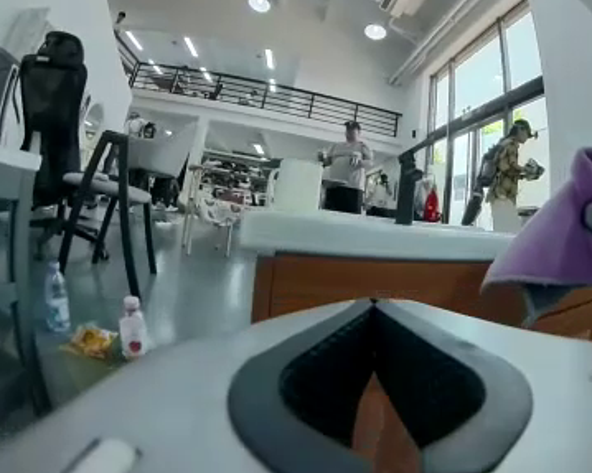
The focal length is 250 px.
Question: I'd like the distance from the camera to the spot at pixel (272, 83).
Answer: About 568 centimeters

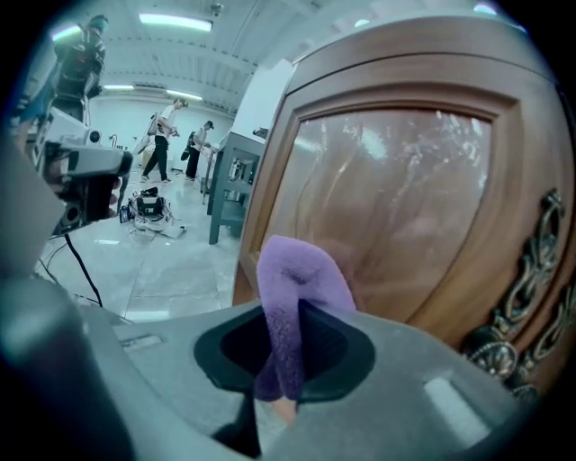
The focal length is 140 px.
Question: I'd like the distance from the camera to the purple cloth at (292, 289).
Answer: About 8 centimeters

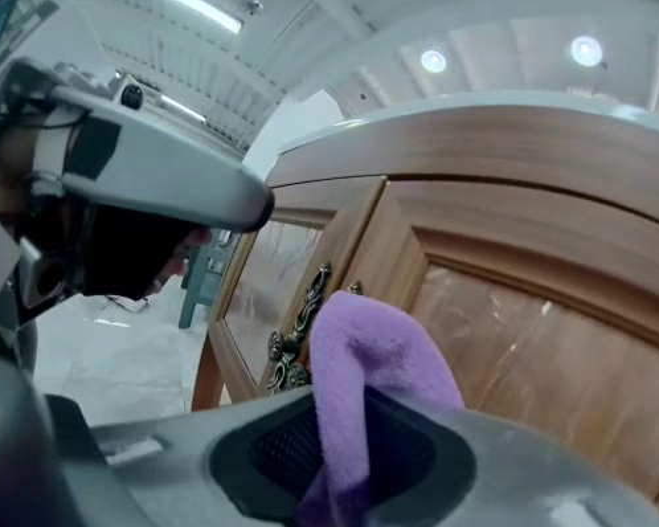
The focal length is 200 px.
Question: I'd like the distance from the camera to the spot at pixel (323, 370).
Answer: About 8 centimeters

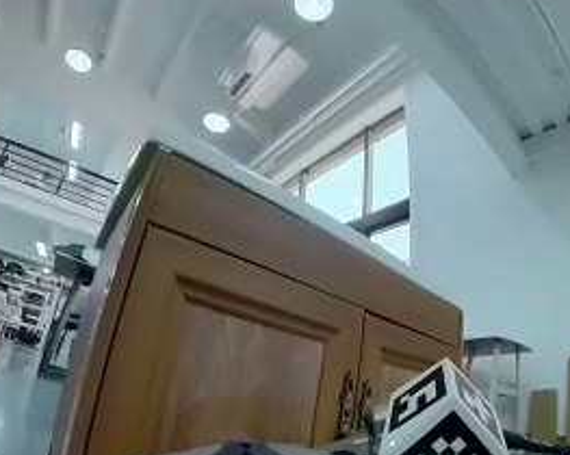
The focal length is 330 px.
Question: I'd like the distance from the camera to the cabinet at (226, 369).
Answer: About 28 centimeters

